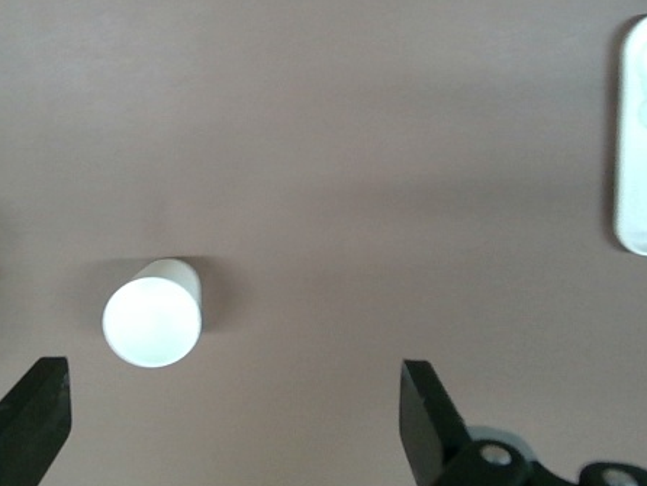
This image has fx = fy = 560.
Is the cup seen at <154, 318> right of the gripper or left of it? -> left
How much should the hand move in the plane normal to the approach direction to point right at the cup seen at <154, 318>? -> 3.3 inches to the left / 3.0 inches down
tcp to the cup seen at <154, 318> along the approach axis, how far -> 11.0 inches
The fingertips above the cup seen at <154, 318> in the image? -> no
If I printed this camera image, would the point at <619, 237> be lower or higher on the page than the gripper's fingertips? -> higher
